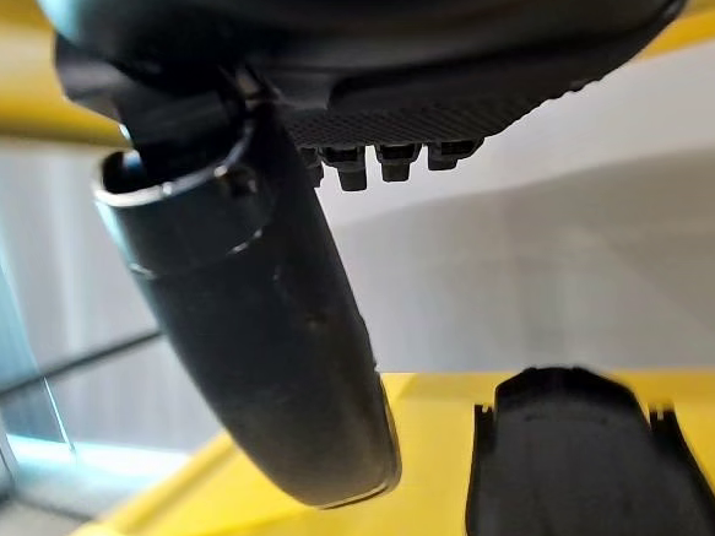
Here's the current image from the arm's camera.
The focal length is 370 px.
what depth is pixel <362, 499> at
It's roughly 97 millimeters from the lens.

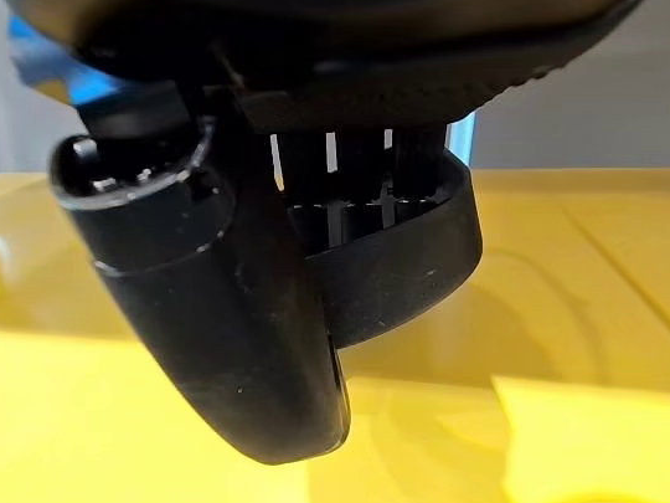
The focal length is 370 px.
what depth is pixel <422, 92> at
It's roughly 65 millimeters from the lens.

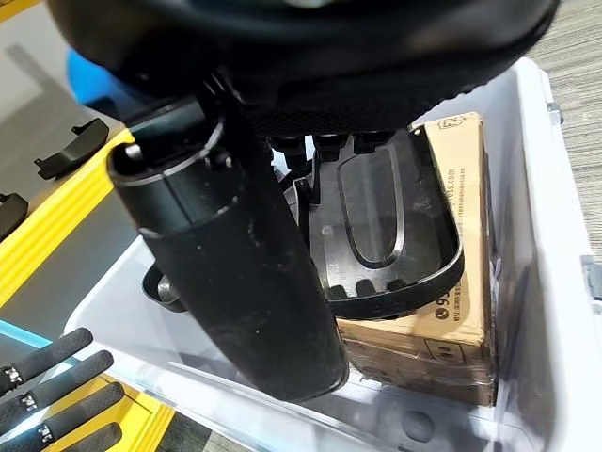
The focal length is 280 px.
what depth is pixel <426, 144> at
It's roughly 250 millimeters from the lens.

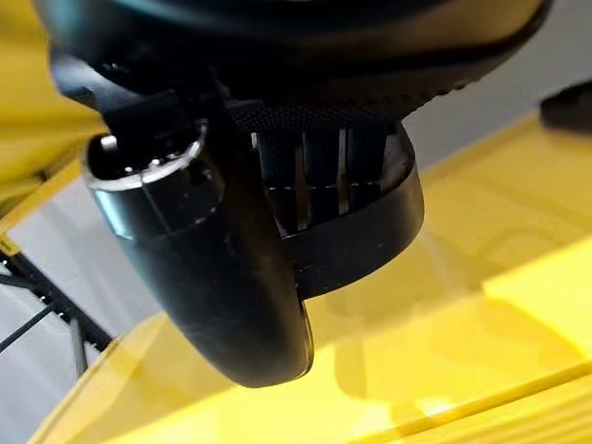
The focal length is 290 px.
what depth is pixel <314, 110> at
It's roughly 62 millimeters from the lens.

